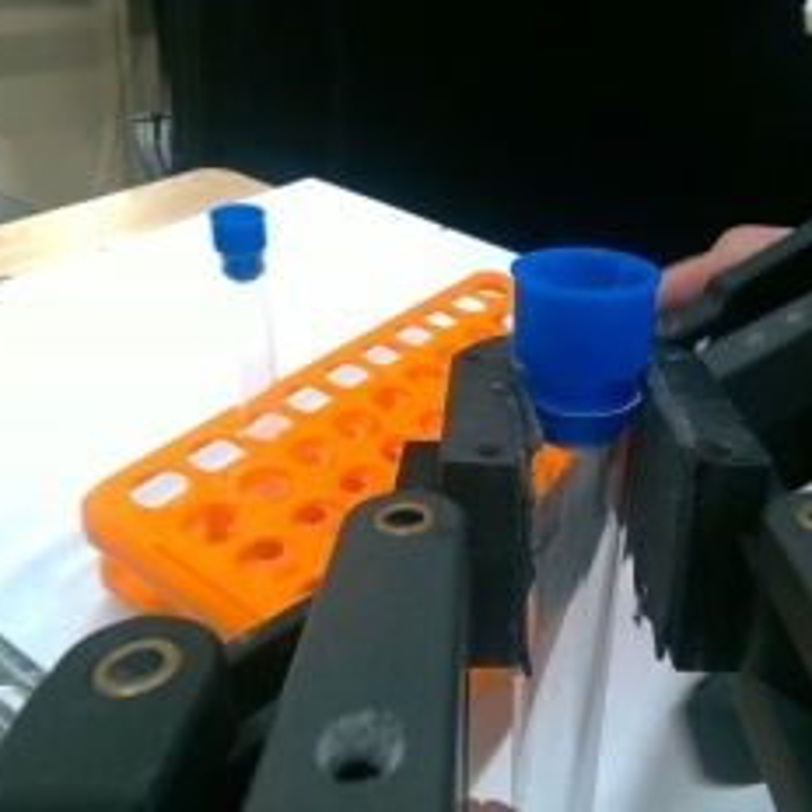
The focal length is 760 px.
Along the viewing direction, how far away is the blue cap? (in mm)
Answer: 90
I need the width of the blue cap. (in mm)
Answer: 17
